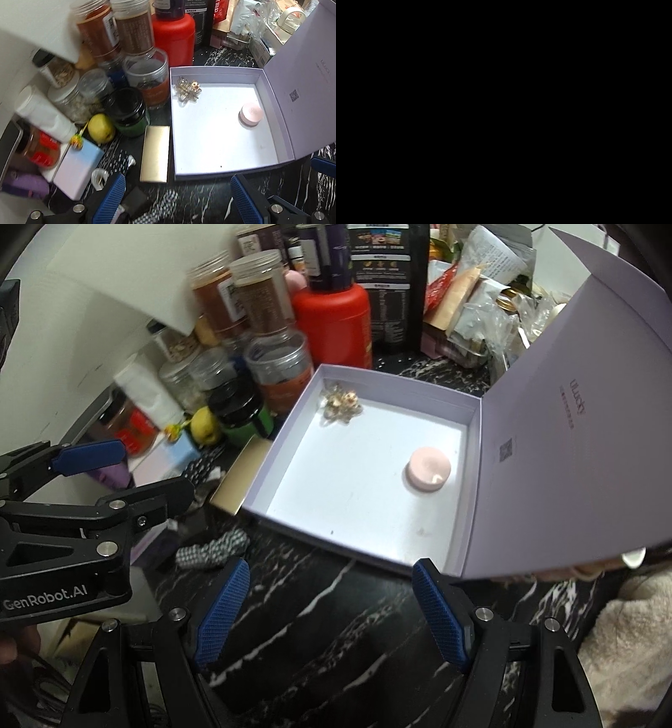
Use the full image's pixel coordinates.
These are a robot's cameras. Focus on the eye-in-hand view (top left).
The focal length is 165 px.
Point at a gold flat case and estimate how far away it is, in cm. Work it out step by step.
Position in the image: (154, 154)
Opposite edges: (142, 152), (168, 155)
Apparent span = √((168 - 142)² + (155 - 152)²) = 26 px
True span ≈ 4.5 cm
Distance from the camera = focal length × true span / apparent span = 165 × 4.5 / 26 = 28.6 cm
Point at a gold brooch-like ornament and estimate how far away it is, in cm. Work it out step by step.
Position in the image: (187, 90)
Opposite edges: (183, 102), (190, 81)
Apparent span = √((190 - 183)² + (102 - 81)²) = 22 px
True span ≈ 4.7 cm
Distance from the camera = focal length × true span / apparent span = 165 × 4.7 / 22 = 35.2 cm
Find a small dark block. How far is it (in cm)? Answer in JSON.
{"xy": [136, 201], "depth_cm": 24.4}
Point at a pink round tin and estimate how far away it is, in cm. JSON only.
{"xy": [250, 115], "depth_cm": 31.7}
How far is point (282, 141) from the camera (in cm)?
28.0
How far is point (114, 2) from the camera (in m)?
0.17
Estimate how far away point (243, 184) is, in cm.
9.7
